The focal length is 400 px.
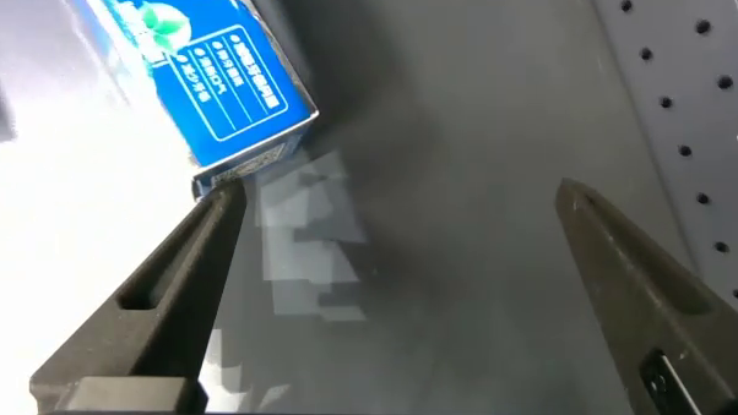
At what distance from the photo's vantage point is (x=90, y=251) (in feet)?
0.41

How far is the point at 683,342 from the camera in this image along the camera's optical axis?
0.239 feet

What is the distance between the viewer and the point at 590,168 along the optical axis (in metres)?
0.20

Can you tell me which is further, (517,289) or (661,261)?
(517,289)

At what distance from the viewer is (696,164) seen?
0.641 ft

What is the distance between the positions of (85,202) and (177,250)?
0.06 metres

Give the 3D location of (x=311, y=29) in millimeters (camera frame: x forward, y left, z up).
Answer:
(164, 23, 72)

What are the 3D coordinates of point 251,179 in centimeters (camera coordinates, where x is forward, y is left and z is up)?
(14.9, 4.3, 1.0)

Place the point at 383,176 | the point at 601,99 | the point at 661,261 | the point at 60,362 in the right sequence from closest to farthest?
the point at 60,362 < the point at 661,261 < the point at 383,176 < the point at 601,99

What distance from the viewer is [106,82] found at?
0.13 m

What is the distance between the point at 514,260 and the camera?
0.604ft

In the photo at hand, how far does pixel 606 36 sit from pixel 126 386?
246 mm

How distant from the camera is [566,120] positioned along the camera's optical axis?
0.20 meters

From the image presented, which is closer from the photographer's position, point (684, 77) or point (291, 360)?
point (291, 360)

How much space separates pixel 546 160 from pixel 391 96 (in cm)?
8.3

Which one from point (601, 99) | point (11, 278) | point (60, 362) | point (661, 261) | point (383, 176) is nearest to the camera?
point (60, 362)

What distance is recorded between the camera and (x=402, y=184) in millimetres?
170

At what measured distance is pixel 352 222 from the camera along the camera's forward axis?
0.16 metres

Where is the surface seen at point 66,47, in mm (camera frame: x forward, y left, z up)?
(131, 98, 52)

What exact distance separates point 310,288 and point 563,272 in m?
0.12

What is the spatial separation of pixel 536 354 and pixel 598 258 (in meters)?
0.10

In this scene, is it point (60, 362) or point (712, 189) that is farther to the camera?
point (712, 189)

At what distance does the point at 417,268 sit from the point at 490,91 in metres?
0.09
